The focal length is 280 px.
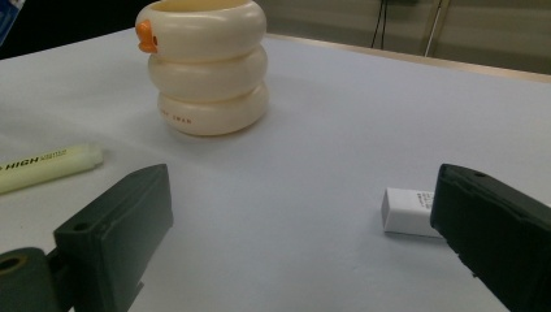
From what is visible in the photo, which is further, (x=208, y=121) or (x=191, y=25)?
(x=208, y=121)

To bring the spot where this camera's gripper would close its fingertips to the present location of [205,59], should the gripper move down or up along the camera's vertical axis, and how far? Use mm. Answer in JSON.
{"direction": "up", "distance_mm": 76}

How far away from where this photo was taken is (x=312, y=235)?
0.163 meters

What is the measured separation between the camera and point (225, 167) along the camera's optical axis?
213mm

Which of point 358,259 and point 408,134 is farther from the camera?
point 408,134

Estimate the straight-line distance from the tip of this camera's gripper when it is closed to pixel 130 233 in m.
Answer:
0.066

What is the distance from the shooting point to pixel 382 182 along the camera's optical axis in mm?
196

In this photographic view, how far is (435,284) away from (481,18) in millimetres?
1444

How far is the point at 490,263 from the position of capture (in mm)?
69

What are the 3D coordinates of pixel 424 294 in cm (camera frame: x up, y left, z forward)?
(-6.7, -7.2, 13.4)

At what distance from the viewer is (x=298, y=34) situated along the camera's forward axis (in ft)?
5.006

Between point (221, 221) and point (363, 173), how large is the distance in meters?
0.105

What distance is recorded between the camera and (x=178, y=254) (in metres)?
0.155

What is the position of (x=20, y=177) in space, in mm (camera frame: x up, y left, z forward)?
(-15, 176, 194)

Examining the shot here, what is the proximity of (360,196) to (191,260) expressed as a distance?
111mm

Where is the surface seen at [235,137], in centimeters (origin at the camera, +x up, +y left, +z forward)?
(1.6, 3.4, 24.5)

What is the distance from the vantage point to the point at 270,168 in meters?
0.211

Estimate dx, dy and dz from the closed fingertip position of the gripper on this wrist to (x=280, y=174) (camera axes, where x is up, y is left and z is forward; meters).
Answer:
(-0.007, 0.005, 0.093)

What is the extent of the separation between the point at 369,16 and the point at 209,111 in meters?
1.363

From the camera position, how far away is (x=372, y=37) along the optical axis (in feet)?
4.498

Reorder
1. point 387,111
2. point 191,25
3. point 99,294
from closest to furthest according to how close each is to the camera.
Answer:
point 99,294
point 191,25
point 387,111

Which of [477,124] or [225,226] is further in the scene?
[477,124]

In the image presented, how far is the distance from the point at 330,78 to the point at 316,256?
0.245 meters

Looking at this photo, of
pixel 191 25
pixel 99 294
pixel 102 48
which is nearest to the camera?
pixel 99 294

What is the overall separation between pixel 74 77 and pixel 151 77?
216 millimetres

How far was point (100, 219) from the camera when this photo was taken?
0.055 meters

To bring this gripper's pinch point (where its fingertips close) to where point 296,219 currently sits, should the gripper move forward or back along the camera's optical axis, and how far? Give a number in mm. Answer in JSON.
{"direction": "forward", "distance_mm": 60}
